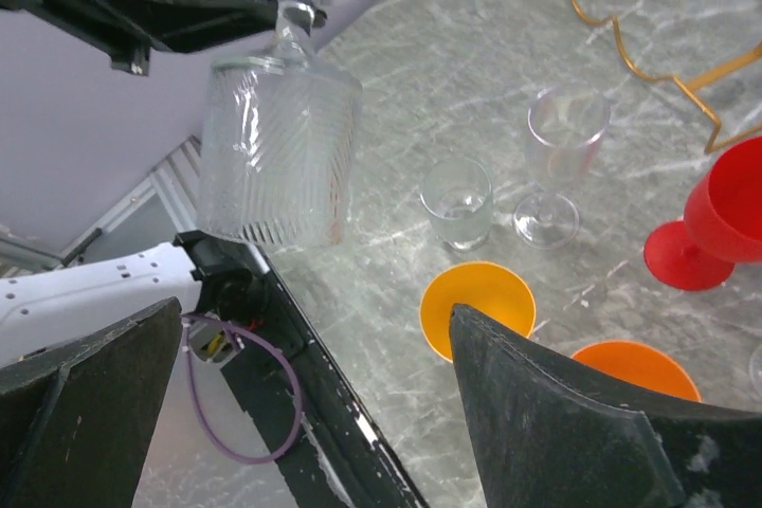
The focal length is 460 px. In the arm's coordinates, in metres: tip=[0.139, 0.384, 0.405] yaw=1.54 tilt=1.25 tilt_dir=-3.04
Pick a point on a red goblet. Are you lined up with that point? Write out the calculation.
Red goblet: at (700, 242)
Spot straight below the gripper: (461, 387)
Gap right in the picture ~ 0.204 m
Gap up in the picture ~ 0.094 m
Picture right, in the arm's axes = (cos(yaw), sin(yaw)) = (cos(1.54), sin(1.54)) = (0.031, 1.000)
Picture up, in the arm's axes = (-sin(yaw), cos(yaw)) = (-1.000, 0.031)
Move = gap right * picture right + gap up * picture up = 0.204 * (0.031, 1.000) + 0.094 * (-1.000, 0.031) = (-0.088, 0.207) m
New position = tip + move = (0.139, 0.384) + (-0.088, 0.207) = (0.051, 0.591) m
Length of the move = sqrt((-0.088)**2 + 0.207**2) = 0.225 m
Lined up (within 0.02 m)? 0.225 >= 0.02, so no
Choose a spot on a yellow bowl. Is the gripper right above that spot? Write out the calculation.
Yellow bowl: at (478, 283)
Spot straight below the gripper: (461, 387)
Gap right in the picture ~ 0.038 m
Gap up in the picture ~ 0.072 m
Picture right, in the arm's axes = (cos(yaw), sin(yaw)) = (cos(1.54), sin(1.54)) = (0.031, 1.000)
Picture up, in the arm's axes = (-sin(yaw), cos(yaw)) = (-1.000, 0.031)
Move = gap right * picture right + gap up * picture up = 0.038 * (0.031, 1.000) + 0.072 * (-1.000, 0.031) = (-0.071, 0.040) m
New position = tip + move = (0.139, 0.384) + (-0.071, 0.040) = (0.068, 0.424) m
Length of the move = sqrt((-0.071)**2 + 0.040**2) = 0.081 m
Lined up (within 0.02 m)? 0.081 >= 0.02, so no
